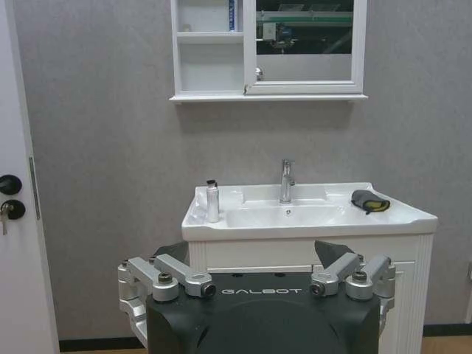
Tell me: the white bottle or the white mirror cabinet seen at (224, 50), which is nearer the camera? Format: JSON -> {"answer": "white bottle"}
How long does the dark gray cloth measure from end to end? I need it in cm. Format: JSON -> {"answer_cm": 14.0}
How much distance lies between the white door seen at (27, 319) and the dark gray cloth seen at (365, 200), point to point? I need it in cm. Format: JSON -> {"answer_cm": 117.2}
